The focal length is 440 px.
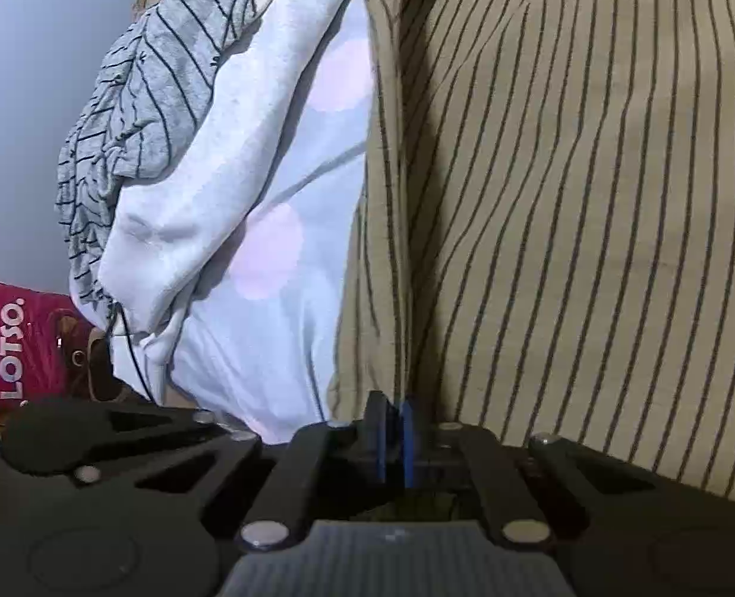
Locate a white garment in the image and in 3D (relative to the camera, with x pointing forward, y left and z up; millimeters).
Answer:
(215, 184), at (310, 115, 84)

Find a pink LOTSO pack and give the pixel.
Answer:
(7, 344)

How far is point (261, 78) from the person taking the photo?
30.9 centimetres

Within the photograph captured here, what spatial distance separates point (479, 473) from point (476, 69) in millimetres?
218

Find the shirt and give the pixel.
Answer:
[613, 196]

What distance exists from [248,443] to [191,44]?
1.257 feet

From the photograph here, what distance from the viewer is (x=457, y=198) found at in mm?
205

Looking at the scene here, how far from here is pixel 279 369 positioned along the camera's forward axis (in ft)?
0.91

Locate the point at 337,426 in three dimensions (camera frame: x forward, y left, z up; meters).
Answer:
(0.097, 0.007, -0.029)

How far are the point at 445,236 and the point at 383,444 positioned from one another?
0.13 meters

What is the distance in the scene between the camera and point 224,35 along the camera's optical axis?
1.050ft

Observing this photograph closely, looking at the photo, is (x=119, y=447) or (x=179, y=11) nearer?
(x=119, y=447)

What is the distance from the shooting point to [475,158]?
0.669 ft

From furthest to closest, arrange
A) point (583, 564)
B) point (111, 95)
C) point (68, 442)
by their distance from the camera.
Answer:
1. point (111, 95)
2. point (68, 442)
3. point (583, 564)

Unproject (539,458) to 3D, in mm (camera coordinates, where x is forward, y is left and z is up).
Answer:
(78, -33, -32)

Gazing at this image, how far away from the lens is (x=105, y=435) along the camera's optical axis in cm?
12.0

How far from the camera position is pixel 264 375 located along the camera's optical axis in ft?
0.93

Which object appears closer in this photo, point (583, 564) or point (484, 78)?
point (583, 564)

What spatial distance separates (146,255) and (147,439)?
9.92 inches

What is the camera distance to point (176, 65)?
1.082 ft
